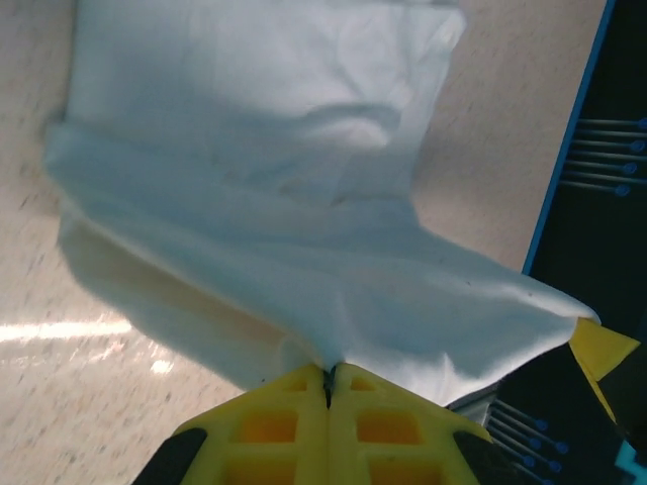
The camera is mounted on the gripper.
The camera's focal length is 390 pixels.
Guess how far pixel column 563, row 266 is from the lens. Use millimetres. approximately 685 mm
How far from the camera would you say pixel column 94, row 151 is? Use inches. approximately 8.0 in
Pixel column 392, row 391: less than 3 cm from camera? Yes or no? no
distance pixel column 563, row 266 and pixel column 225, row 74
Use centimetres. approximately 67.1 cm
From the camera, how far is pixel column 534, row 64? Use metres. approximately 0.509 m
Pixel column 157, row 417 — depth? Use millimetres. approximately 272 mm
